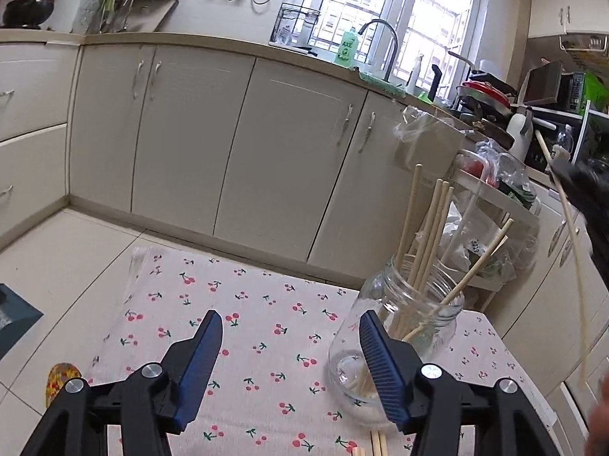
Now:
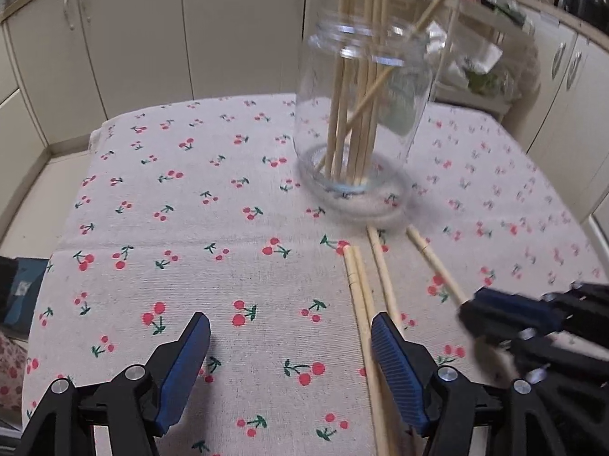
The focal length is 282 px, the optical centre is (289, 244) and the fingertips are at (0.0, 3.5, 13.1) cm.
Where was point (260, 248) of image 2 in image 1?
[290, 441]
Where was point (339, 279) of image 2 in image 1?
out of view
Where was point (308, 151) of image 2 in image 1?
[335, 357]
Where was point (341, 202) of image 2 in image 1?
[355, 409]
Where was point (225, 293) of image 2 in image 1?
out of view
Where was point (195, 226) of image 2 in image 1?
[239, 410]
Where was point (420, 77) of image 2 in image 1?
[446, 334]
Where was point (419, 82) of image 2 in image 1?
[445, 337]
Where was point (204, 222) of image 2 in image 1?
[246, 409]
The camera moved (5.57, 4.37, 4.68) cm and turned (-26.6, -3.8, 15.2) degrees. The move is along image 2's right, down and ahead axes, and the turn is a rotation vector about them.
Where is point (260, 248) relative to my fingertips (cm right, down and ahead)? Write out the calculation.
In image 1: (290, 441)
Lens distortion: too large to triangulate
Estimated depth ~ 16.1 cm
Right of the camera = (x - centre x) * depth / focal length = (260 - 289) * 16.1 / 282 = -1.7 cm
Down from the camera = (y - centre y) * depth / focal length = (248 - 244) * 16.1 / 282 = 0.2 cm
From the fingertips = (right, down, depth) - fingertips = (-1.7, 0.2, 16.1) - (0.0, 3.5, 13.1) = (-1.7, -3.3, 3.0) cm
Would closing now pinch that exact spot? no
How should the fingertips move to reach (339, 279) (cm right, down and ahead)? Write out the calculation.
In image 1: out of view, so can't triangulate
Estimated depth ~ 15.2 cm
Right of the camera = (x - centre x) * depth / focal length = (339 - 289) * 15.2 / 282 = 2.7 cm
Down from the camera = (y - centre y) * depth / focal length = (279 - 244) * 15.2 / 282 = 1.9 cm
From the fingertips = (right, down, depth) - fingertips = (2.7, 1.9, 15.2) - (0.0, 3.5, 13.1) = (2.7, -1.6, 2.1) cm
Would closing now pinch that exact spot? no
